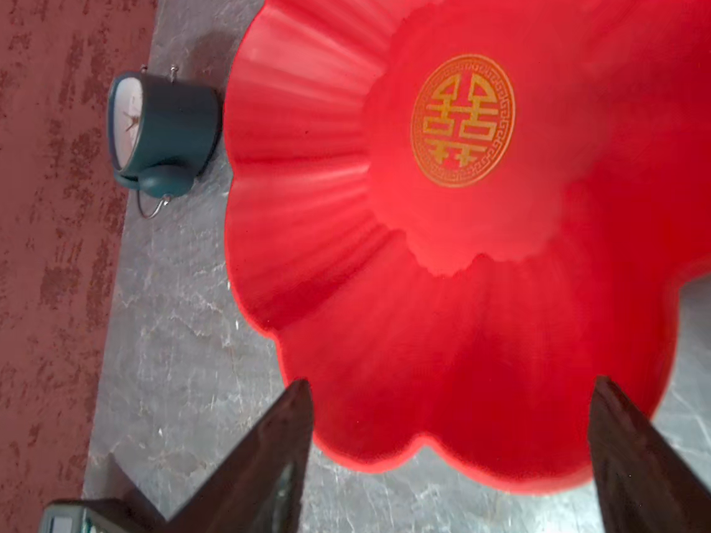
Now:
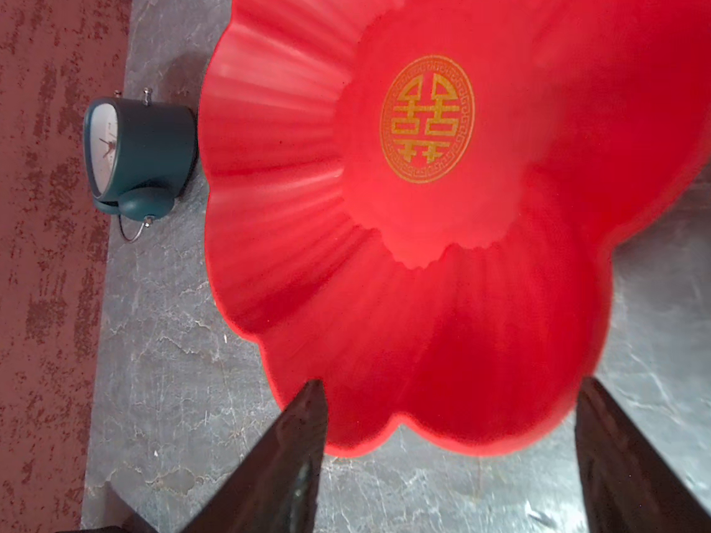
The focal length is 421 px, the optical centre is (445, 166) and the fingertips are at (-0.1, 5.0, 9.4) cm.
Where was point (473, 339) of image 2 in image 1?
[502, 360]
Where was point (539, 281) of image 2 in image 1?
[578, 304]
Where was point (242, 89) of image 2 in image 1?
[270, 75]
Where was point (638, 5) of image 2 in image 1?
out of view
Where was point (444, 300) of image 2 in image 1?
[471, 314]
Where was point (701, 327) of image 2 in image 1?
out of view
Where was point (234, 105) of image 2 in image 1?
[261, 91]
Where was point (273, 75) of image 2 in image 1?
[303, 63]
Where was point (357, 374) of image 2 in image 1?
[375, 383]
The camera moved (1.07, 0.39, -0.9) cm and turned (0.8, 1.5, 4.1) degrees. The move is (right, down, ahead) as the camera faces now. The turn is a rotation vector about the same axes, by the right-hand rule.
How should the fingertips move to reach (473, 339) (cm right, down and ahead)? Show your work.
Same point in image 1: (502, 360)
Lens distortion: small
With the camera's turn undone = (502, 360) rotated by (-0.8, -1.5, -4.1) degrees = (505, 362)
Parallax in x = 505 - 473 = 32 px
Pixels from centre = 505 - 445 = 60 px
Depth = (focal length * move right - pixels from centre * move ahead) / parallax = (421 * 1.07 - 60 * (-0.9)) / 32 = (450.47 - (-54)) / 32 = 504.47 / 32 = 15.8 cm
Right of the camera: about 1.0 cm
Down from the camera: about 6.1 cm
Offset = (right, down, depth) - fingertips = (1.0, 6.1, 15.8) - (-0.1, 5.0, 9.4) = (1.1, 1.1, 6.4) cm
Is that point where the fingertips would close? no
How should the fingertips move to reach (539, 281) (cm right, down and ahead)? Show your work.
Same point in image 1: (578, 304)
Lens distortion: small
With the camera's turn undone = (578, 304) rotated by (-0.8, -1.5, -4.1) degrees = (576, 300)
Parallax in x = 576 - 539 = 37 px
Pixels from centre = 576 - 445 = 131 px
Depth = (focal length * move right - pixels from centre * move ahead) / parallax = (421 * 1.07 - 131 * (-0.9)) / 37 = (450.47 - (-117.9)) / 37 = 568.37 / 37 = 15.4 cm
Right of the camera: about 3.4 cm
Down from the camera: about 3.9 cm
Offset = (right, down, depth) - fingertips = (3.4, 3.9, 15.4) - (-0.1, 5.0, 9.4) = (3.5, -1.1, 6.0) cm
Is that point where the fingertips would close? no
